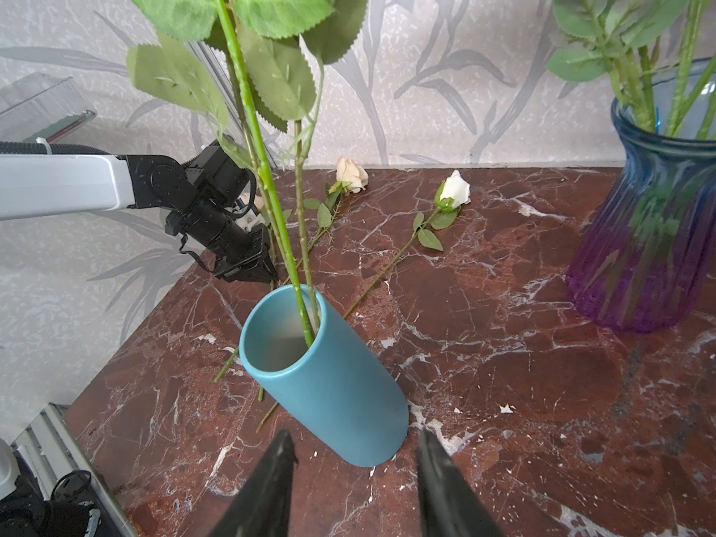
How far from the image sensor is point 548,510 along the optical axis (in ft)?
0.897

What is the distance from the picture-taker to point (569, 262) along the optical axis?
410 millimetres

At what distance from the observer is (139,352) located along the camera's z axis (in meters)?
0.592

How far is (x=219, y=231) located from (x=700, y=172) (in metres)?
0.494

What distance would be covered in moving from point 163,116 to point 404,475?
2.674ft

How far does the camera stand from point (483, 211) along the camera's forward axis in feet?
1.691

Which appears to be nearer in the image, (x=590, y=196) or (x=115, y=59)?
(x=590, y=196)

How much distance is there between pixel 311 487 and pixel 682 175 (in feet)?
1.400

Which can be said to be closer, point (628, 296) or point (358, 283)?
point (628, 296)

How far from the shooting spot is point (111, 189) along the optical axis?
0.330m

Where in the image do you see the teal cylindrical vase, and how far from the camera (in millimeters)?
(327, 381), 210 millimeters

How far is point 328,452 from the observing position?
0.362m

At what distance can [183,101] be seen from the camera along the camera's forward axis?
0.588 ft

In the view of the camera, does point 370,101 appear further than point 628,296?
Yes

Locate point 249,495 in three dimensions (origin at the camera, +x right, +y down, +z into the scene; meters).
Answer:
(-0.024, 0.048, 0.067)

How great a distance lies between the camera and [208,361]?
1.690ft

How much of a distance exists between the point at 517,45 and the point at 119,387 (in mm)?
866

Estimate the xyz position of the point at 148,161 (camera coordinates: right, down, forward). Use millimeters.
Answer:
(-247, -118, 351)
